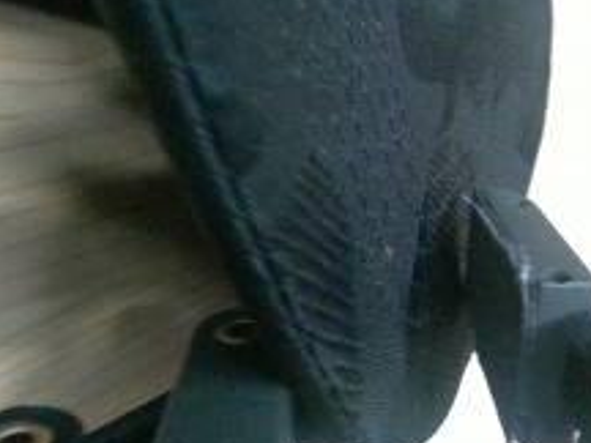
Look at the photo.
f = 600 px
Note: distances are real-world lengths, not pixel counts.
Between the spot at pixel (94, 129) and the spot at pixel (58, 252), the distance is 2.7 cm.
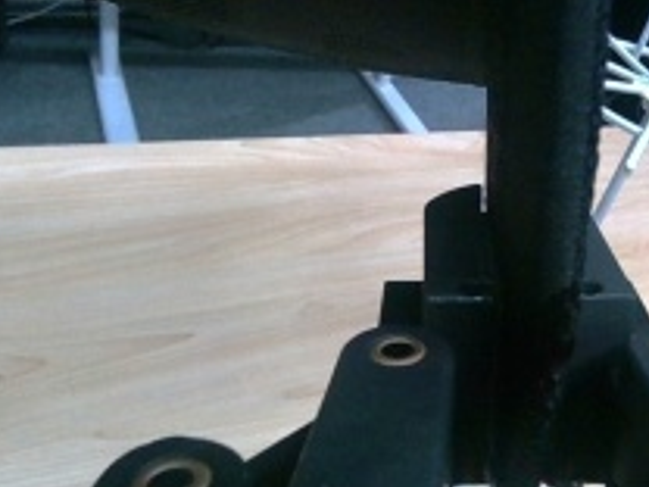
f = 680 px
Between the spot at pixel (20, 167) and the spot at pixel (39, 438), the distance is 21.6 cm.
